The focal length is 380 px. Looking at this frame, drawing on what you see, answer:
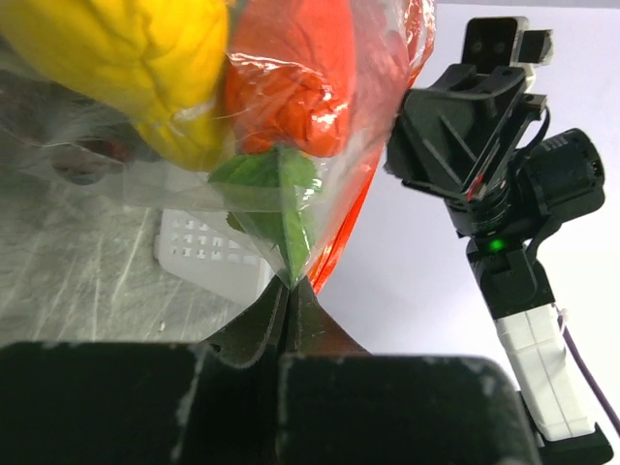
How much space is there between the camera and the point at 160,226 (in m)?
0.32

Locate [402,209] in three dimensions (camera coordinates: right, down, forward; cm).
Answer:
(19.5, -5.3, 78.8)

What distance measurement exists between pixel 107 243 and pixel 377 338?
0.65m

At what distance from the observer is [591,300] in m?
0.73

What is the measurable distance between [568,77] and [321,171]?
876mm

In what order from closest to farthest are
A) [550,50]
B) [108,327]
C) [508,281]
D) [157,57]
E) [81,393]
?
1. [81,393]
2. [157,57]
3. [108,327]
4. [550,50]
5. [508,281]

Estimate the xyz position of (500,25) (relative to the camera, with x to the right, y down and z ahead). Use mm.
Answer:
(147, -160, 287)

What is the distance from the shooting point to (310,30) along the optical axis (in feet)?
0.35

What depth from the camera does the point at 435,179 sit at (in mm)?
244

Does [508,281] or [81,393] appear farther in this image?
[508,281]

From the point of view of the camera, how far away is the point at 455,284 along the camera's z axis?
2.535ft

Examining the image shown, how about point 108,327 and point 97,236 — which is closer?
point 97,236

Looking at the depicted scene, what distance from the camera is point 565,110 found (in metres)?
0.75

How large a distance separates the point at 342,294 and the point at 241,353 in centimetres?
74.2

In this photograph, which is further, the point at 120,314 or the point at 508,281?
the point at 508,281

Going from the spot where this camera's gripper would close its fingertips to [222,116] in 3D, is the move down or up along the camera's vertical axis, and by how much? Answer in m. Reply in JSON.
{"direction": "up", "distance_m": 0.051}

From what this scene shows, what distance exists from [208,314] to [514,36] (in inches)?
15.74

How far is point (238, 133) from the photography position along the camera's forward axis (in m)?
0.11

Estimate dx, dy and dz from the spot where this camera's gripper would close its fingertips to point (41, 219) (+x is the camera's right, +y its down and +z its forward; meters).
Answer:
(-0.135, -0.026, 0.048)

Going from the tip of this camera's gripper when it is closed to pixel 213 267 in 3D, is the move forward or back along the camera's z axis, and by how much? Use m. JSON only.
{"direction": "forward", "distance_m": 0.132}

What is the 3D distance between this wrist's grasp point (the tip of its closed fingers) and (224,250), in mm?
138

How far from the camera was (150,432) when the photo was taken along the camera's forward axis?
0.096ft

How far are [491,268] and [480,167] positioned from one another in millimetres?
127

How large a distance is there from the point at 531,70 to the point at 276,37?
0.893 feet

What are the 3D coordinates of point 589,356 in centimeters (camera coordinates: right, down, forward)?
(54.7, 23.6, 73.0)

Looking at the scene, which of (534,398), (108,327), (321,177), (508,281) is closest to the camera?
(321,177)

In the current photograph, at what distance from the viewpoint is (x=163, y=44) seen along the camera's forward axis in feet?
0.28
